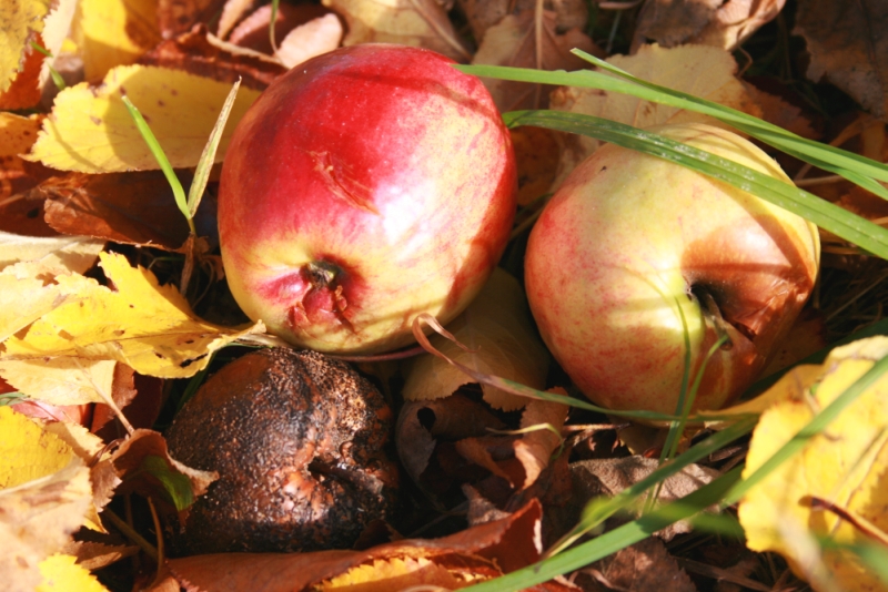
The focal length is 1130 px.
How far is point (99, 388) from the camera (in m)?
0.246
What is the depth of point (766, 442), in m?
0.202
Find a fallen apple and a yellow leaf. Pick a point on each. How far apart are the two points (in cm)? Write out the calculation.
Fallen apple: pixel (365, 197), depth: about 23.2 cm
Yellow leaf: pixel (114, 130), depth: about 28.1 cm
Difference in the image plane: about 6.9 cm
Depth difference = 28.1 - 23.2 = 4.9 cm
Distance = sqrt(difference in the image plane^2 + depth difference^2) = sqrt(6.9^2 + 4.9^2) = 8.5 cm
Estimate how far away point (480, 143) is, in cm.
24.4
